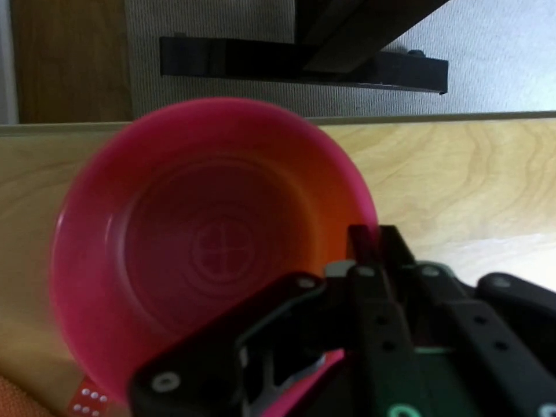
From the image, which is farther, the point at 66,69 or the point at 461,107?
the point at 461,107

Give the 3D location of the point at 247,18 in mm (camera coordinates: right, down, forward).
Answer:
(-68, -423, 949)

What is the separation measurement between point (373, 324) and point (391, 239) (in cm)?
6.2

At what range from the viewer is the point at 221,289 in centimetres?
19.1

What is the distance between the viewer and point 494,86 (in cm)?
106.2

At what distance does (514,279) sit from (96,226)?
0.144 meters

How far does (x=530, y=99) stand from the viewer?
108.0cm

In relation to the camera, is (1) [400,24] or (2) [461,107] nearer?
(1) [400,24]

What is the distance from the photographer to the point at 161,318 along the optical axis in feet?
0.598

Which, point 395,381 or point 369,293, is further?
point 369,293

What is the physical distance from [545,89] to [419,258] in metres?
1.112

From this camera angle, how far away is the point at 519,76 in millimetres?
1072

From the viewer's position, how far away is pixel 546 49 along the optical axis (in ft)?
3.546

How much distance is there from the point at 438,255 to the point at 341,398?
165mm

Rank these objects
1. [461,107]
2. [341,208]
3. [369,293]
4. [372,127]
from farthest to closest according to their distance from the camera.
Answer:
[461,107], [372,127], [341,208], [369,293]

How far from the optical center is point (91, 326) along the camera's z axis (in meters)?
0.158

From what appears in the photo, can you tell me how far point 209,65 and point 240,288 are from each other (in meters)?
0.723

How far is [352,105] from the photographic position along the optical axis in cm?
99.0

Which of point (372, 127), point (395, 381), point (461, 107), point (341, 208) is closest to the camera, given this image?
point (395, 381)

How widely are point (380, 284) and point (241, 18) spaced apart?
94.5 centimetres

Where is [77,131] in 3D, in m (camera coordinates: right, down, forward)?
(-0.090, -0.035, 0.195)

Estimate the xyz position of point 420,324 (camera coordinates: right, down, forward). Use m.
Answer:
(0.040, 0.033, 0.119)

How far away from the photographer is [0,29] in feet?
2.788
